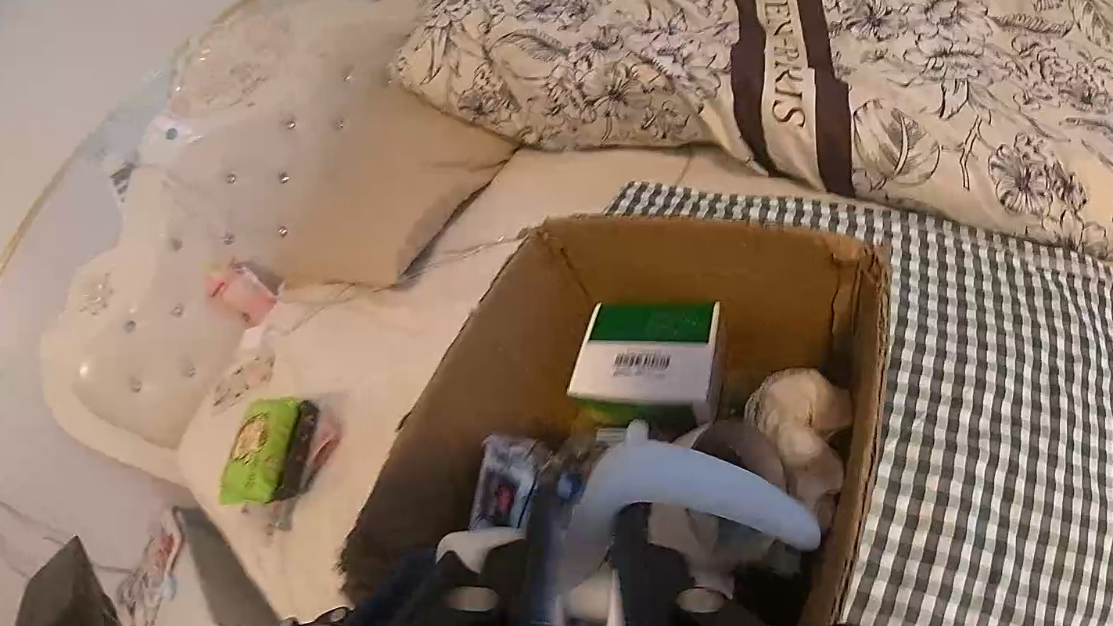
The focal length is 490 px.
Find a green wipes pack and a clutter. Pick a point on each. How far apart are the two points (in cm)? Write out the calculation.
Green wipes pack: pixel (256, 458), depth ≈ 42.8 cm
Clutter: pixel (651, 363), depth ≈ 30.0 cm
Difference across the image ≈ 40.0 cm
Depth difference = 42.8 - 30.0 = 12.8 cm
Straight-line distance = √(difference across the image² + depth difference²) = √(40.0² + 12.8²) = 42.0 cm
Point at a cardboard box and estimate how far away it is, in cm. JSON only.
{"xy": [799, 296], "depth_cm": 26.4}
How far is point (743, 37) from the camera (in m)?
0.50
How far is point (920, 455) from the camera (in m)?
0.27
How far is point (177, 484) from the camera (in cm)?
78.7
